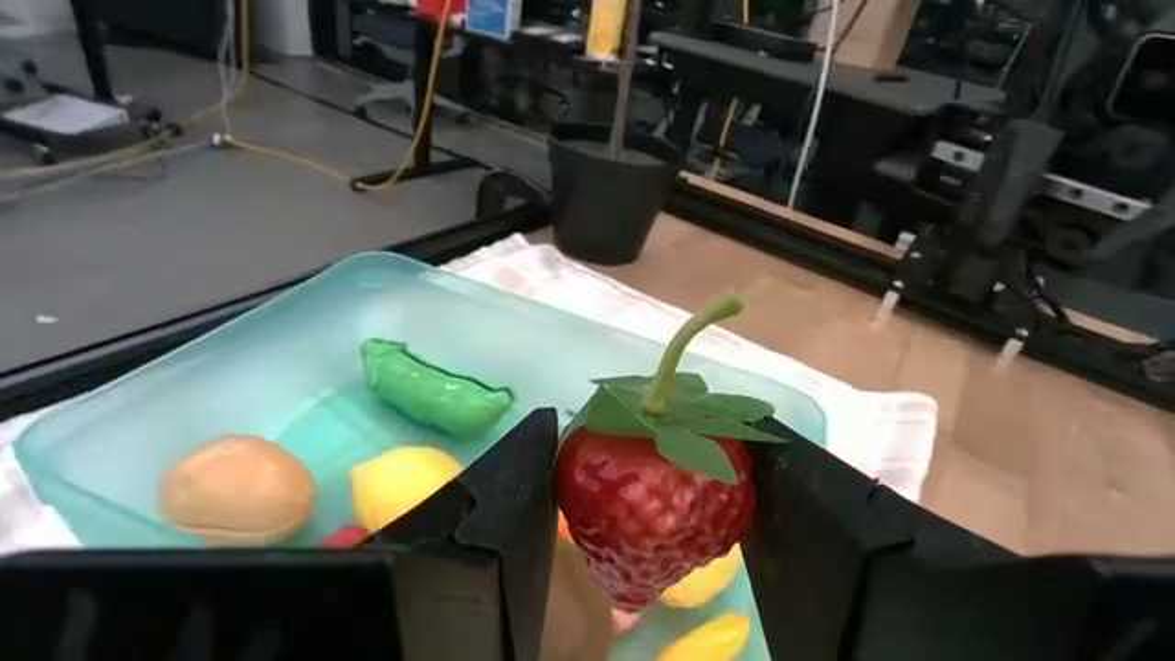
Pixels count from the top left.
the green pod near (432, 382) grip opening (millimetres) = 29
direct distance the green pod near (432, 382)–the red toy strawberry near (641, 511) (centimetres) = 24
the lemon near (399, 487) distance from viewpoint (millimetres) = 231
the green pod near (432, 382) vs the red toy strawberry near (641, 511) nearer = red toy strawberry
